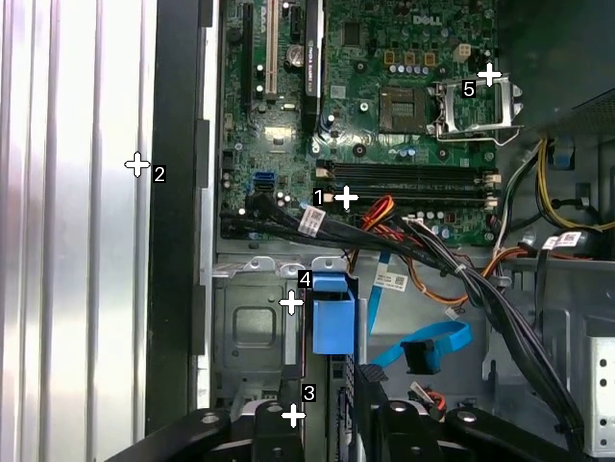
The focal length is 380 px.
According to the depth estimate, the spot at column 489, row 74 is 34.3 cm from the camera.
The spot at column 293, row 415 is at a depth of 11.0 cm.
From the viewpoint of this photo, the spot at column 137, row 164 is 34.2 cm away.
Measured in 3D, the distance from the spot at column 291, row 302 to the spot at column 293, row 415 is 8.4 cm.
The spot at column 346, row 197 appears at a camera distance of 30.4 cm.
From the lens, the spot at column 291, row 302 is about 19.1 cm away.
